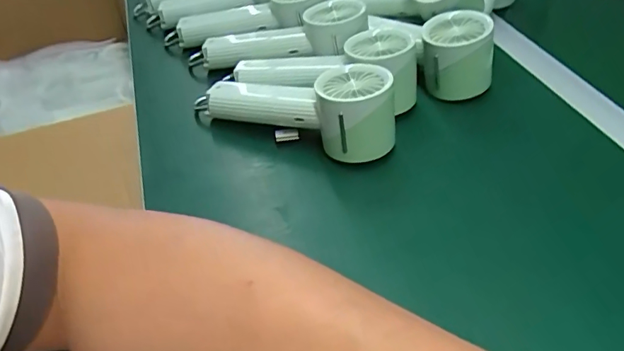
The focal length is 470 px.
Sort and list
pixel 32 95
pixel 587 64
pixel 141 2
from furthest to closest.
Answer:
pixel 587 64 → pixel 32 95 → pixel 141 2

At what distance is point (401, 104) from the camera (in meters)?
0.42

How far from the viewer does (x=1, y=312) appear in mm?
221

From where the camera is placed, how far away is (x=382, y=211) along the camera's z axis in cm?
40.9

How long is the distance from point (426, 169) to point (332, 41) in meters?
0.15

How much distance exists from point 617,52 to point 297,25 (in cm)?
73.5

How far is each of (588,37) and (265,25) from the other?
734 mm

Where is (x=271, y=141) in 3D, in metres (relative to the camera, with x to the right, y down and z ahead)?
(-0.036, -0.030, 0.422)

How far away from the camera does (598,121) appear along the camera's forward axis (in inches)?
16.05

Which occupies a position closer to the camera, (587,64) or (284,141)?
(284,141)

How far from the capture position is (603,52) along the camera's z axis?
0.92 metres

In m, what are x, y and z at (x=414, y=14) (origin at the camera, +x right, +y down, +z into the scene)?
(0.109, -0.170, 0.499)

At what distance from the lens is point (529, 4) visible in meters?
1.02

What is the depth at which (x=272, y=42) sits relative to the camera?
48.8 centimetres

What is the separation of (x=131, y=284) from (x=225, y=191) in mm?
153

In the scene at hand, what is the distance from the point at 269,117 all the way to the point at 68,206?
192 millimetres

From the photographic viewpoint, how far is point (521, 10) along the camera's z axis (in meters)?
1.04

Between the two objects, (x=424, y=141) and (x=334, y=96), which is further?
(x=424, y=141)

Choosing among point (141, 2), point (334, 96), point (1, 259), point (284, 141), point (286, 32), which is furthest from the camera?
point (141, 2)

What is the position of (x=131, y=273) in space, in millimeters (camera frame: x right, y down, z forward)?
(-97, 53, 254)

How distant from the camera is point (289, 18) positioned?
48.5 cm

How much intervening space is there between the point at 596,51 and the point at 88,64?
37.47 inches

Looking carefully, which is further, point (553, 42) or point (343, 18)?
point (553, 42)
